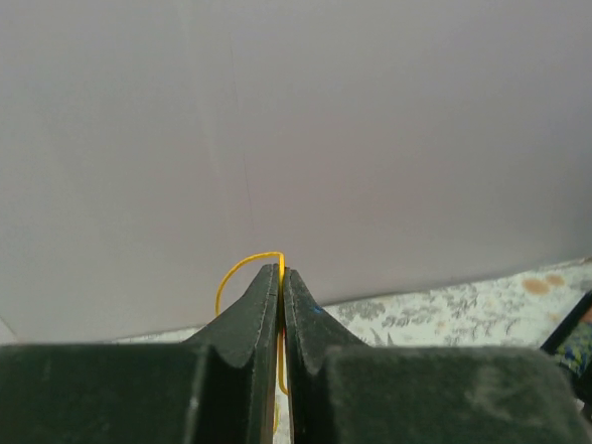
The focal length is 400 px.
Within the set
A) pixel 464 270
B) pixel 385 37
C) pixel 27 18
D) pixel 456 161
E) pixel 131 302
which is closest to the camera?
pixel 27 18

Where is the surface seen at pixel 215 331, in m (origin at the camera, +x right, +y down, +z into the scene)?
(-0.017, 0.024, 0.084)

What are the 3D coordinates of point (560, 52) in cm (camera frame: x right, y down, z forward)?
(31.5, -20.2, 47.8)

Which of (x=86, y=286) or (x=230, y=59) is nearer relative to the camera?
(x=230, y=59)

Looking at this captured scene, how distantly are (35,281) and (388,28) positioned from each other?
0.573 meters

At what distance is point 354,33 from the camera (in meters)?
0.423

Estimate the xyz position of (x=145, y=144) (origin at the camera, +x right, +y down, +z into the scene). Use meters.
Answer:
(-0.176, -0.090, 0.456)

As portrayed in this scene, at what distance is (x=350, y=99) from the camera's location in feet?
1.529

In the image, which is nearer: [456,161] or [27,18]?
[27,18]

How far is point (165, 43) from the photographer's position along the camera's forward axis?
39.7 cm

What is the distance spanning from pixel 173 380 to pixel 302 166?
1.595 feet

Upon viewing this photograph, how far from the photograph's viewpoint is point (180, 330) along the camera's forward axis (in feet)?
2.178

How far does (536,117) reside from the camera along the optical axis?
1.728 ft

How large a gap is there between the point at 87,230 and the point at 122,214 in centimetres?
5.4

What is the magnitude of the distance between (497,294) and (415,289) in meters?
0.136

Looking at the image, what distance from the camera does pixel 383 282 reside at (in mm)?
675

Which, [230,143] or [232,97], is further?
[230,143]

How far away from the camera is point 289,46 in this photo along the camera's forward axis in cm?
42.0

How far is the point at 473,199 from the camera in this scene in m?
0.596

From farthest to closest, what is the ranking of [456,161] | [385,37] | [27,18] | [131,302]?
1. [131,302]
2. [456,161]
3. [385,37]
4. [27,18]

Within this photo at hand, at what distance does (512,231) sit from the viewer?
2.139 ft

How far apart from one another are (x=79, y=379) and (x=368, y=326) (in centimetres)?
64.7

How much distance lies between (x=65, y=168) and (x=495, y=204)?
1.964 ft
